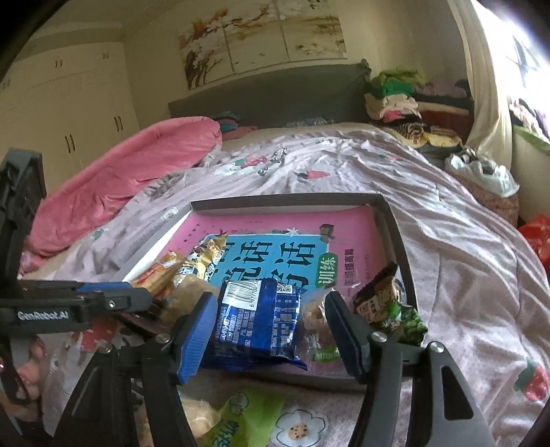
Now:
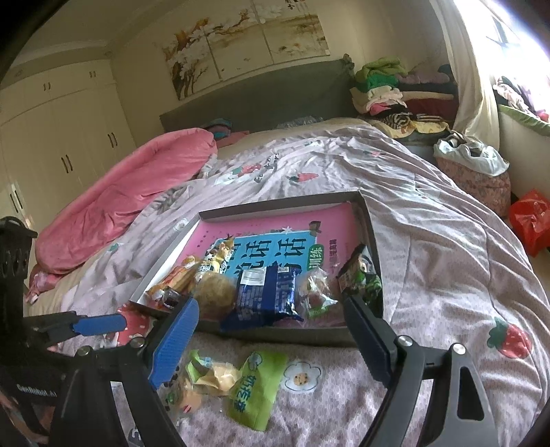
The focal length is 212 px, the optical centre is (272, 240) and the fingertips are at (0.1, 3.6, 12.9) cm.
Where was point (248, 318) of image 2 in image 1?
[229, 356]
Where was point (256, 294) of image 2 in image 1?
[245, 323]
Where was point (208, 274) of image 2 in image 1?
[189, 278]
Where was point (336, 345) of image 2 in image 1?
[350, 392]
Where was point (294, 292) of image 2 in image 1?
[298, 322]
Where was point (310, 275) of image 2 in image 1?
[321, 299]
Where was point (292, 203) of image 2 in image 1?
[300, 200]
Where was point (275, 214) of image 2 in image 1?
[280, 212]
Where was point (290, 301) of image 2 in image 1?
[292, 338]
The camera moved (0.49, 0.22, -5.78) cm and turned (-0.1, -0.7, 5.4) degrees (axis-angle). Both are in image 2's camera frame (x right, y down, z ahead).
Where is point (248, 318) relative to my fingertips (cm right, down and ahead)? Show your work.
Match in image 1: (229, 356)
Lens distortion: too large to triangulate
Estimated depth ~ 16.8 cm
Right of the camera ~ -2.0 cm
Down from the camera ~ 6.6 cm
Offset = (right, down, depth) - fingertips = (-2.0, 6.6, 16.8) - (0.1, 3.6, 12.9) = (-2.1, 3.0, 3.9) cm
Between the fingers? no
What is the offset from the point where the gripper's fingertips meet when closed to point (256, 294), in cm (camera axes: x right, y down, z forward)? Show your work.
Match in image 1: (245, 323)
Lens distortion: too large to triangulate
Estimated depth ~ 17.6 cm
Right of the camera = (x - centre x) * depth / focal length = (256 - 272) * 17.6 / 212 = -1.3 cm
Down from the camera = (y - centre y) * depth / focal length = (294 - 240) * 17.6 / 212 = 4.5 cm
Offset = (right, down, depth) - fingertips = (-1.3, 4.5, 17.6) - (0.1, 3.6, 12.9) = (-1.4, 0.9, 4.7) cm
Between the fingers? no
